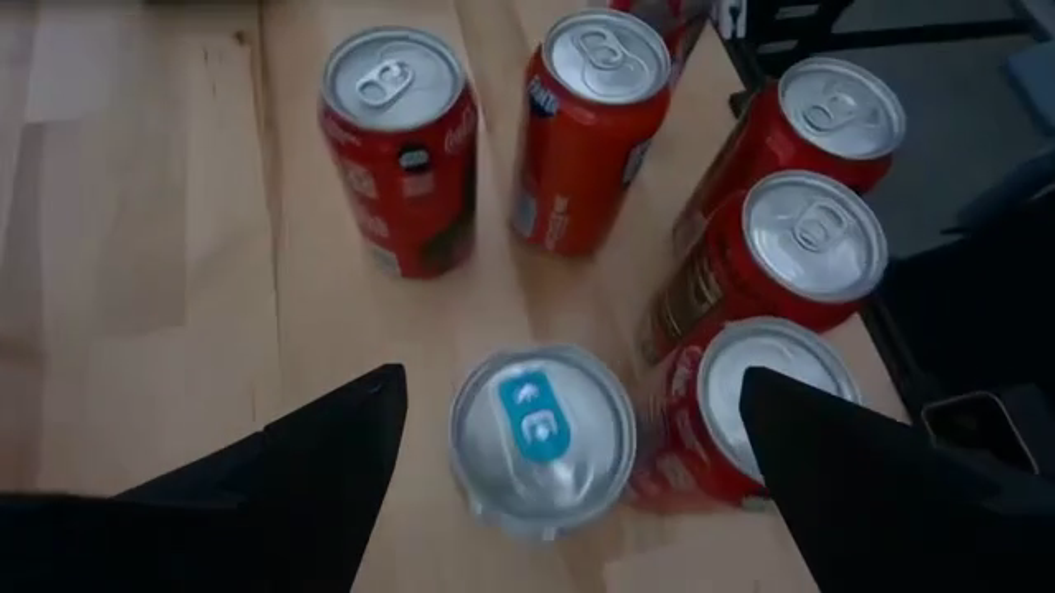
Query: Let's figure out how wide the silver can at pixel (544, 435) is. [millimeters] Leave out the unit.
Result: 51
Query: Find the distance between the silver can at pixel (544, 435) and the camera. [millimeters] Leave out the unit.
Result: 146
